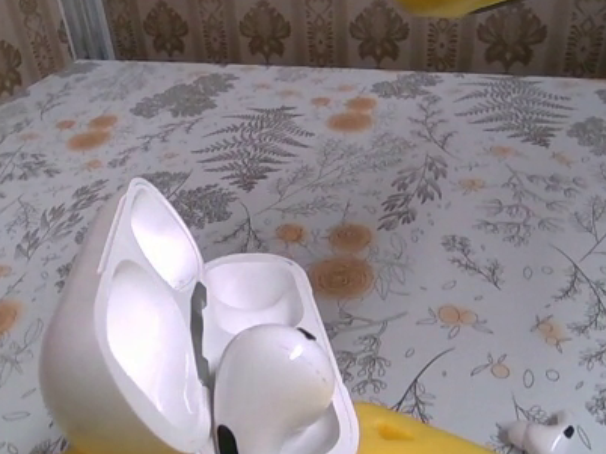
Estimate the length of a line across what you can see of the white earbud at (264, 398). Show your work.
Physical size: about 1.4 cm
Endpoints: (213, 398), (330, 398)
Size in the image = 330 - 213 = 117 px
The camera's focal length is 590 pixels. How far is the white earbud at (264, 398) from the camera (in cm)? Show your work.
Distance = focal length * physical size / size in the image = 590 * 1.4 / 117 = 7.1 cm
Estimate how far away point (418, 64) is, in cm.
66.8
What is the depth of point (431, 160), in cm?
44.8
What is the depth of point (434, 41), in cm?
64.6
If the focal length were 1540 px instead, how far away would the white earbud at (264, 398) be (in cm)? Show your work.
Distance = focal length * physical size / size in the image = 1540 * 1.4 / 117 = 18.4 cm
